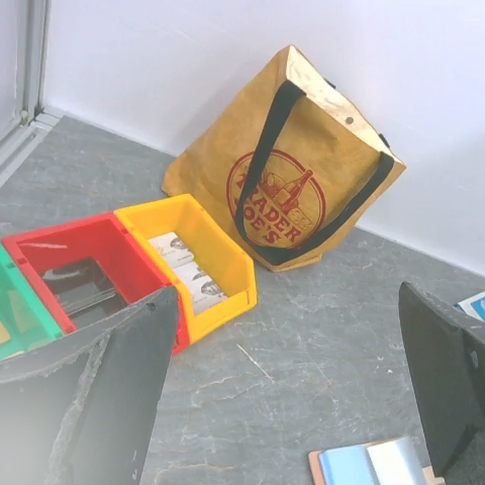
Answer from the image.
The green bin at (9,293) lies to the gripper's left.
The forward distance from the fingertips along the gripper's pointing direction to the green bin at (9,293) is 5.2 inches.
